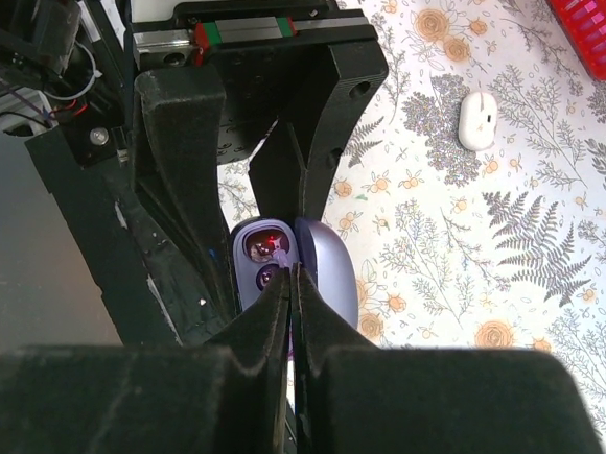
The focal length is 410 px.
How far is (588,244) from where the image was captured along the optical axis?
474 millimetres

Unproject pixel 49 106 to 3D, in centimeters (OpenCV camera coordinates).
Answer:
(-28.0, -13.3, 44.3)

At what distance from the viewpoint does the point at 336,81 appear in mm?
128

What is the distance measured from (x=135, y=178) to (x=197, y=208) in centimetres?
4.1

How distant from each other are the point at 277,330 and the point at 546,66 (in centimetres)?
53.2

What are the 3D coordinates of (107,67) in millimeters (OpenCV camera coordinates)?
(-219, -178, 449)

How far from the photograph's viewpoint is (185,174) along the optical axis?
13.2 cm

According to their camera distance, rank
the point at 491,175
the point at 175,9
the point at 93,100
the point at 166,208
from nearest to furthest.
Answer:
the point at 175,9 → the point at 166,208 → the point at 93,100 → the point at 491,175

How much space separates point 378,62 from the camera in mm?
134

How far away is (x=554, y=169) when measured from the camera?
477 mm

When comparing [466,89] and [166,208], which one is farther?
[466,89]

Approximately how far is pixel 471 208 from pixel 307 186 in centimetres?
35.8

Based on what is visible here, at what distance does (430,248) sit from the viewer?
0.462 meters

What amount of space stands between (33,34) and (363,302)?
392 mm

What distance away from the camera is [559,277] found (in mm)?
470

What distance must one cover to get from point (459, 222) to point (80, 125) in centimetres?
43.2

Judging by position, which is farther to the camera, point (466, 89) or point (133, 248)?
point (466, 89)

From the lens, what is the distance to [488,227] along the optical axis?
468mm

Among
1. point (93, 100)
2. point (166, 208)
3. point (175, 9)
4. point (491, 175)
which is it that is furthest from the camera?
point (491, 175)

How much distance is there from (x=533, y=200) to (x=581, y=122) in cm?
11.2

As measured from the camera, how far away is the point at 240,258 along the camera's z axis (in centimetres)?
16.5

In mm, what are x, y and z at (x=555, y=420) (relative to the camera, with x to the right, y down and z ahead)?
(19, 15, 31)
